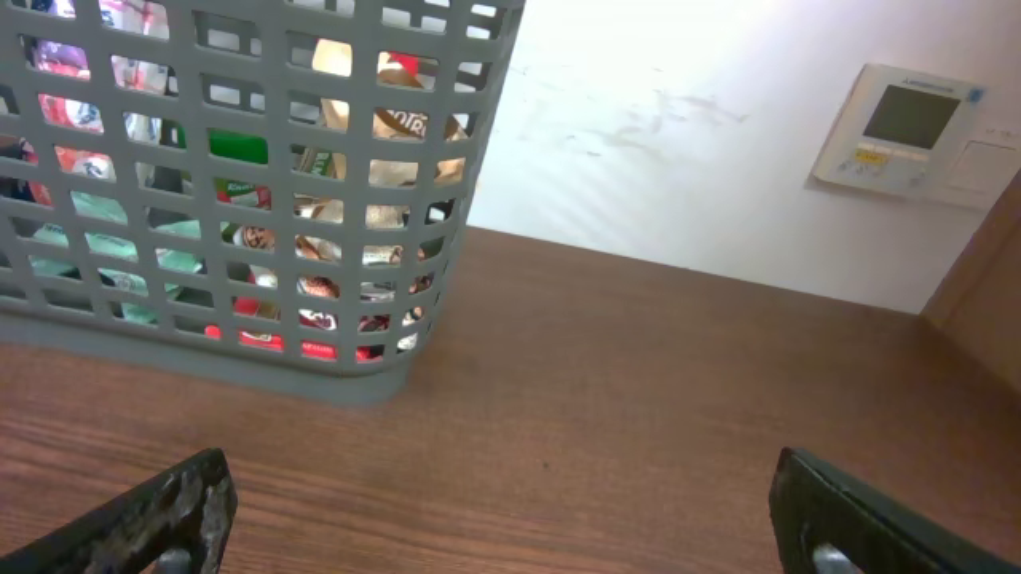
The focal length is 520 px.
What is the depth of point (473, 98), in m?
0.24
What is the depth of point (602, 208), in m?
0.61
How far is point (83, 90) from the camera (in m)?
0.22
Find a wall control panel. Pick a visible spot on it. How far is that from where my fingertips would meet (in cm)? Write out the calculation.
Where the fingertips would meet: pixel (504, 475), depth ≈ 9.5 cm
Wall control panel: pixel (910, 134), depth ≈ 54.8 cm
Ahead = object depth − fingertip depth = 54.8 − 9.5 = 45.3 cm
Right of the fingertips ≈ 43.3 cm
Down from the fingertips ≈ -19.6 cm
Distance = √(ahead² + right² + down²) = √(45.3² + 43.3² + (-19.6)²) = 65.7 cm
